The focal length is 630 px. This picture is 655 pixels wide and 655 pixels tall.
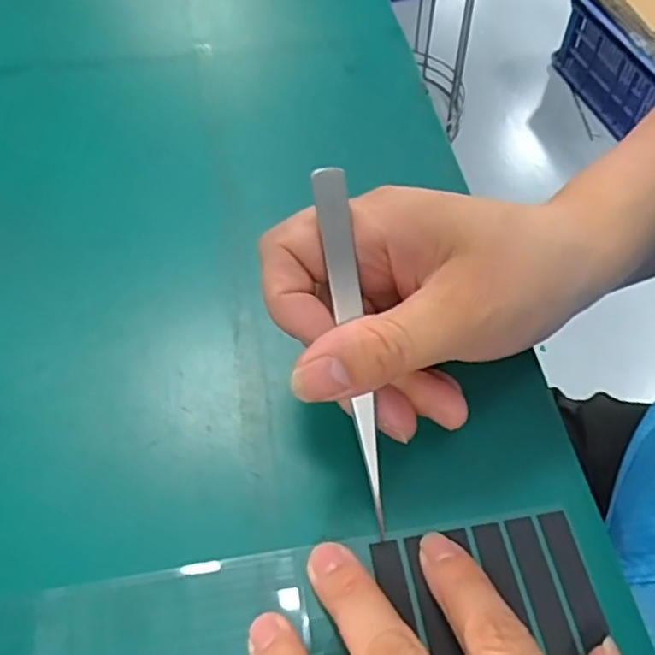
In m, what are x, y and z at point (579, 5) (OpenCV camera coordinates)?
(0.555, -0.709, 1.394)

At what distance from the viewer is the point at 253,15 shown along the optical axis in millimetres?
392

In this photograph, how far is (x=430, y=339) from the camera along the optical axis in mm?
193

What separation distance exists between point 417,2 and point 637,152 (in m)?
1.533

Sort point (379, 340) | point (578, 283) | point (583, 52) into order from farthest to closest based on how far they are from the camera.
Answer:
point (583, 52), point (578, 283), point (379, 340)

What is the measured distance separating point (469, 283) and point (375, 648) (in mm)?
107

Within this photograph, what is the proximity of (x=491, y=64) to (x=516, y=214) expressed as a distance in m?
1.587

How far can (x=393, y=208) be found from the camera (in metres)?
0.200

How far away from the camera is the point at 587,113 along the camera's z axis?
4.838ft

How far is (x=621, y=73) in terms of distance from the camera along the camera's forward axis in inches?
52.96

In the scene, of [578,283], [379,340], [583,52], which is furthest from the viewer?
[583,52]

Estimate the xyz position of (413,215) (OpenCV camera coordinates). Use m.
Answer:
(0.027, -0.035, 0.199)

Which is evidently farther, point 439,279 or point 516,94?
point 516,94

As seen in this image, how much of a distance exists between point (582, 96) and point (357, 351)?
5.015 feet

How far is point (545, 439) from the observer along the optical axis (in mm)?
241

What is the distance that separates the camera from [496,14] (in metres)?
1.592

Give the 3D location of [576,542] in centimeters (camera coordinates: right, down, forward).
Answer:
(8.7, 7.5, 22.1)

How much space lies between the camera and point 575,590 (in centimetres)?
21.3

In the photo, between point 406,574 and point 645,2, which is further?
point 645,2

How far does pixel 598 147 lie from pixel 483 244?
137.5cm

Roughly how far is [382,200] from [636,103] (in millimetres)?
1367

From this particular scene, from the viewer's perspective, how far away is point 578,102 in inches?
58.93

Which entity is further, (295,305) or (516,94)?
(516,94)
